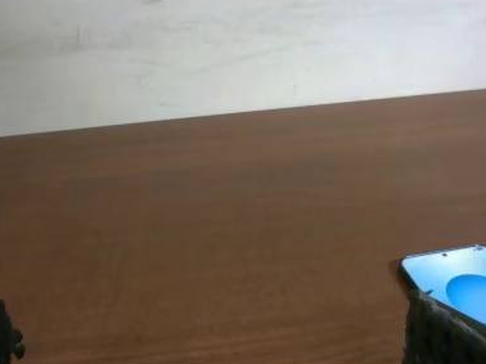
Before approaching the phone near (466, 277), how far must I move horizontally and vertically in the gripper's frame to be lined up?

7.4 inches to the right, then 5.1 inches down

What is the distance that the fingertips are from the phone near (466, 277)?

11.1 inches

